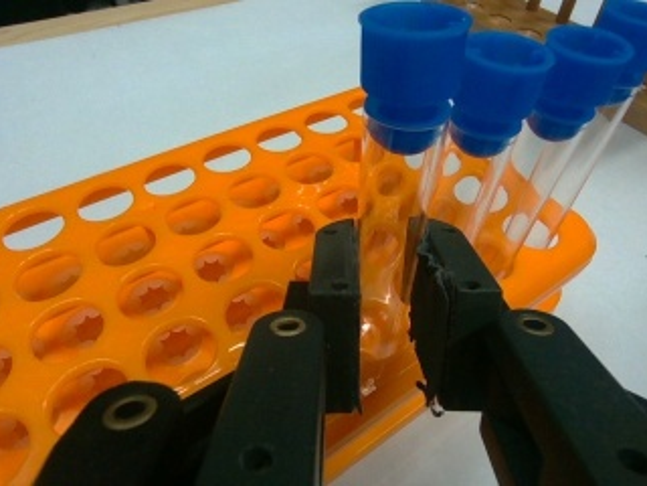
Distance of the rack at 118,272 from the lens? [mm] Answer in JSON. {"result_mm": 133}
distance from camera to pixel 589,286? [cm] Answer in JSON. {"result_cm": 18.7}
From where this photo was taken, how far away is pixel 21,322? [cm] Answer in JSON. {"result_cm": 12.2}
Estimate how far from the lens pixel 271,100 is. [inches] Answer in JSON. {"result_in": 11.4}
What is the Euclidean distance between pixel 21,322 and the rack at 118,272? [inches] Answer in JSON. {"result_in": 1.1}
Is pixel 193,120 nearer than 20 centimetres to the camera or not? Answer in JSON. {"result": false}
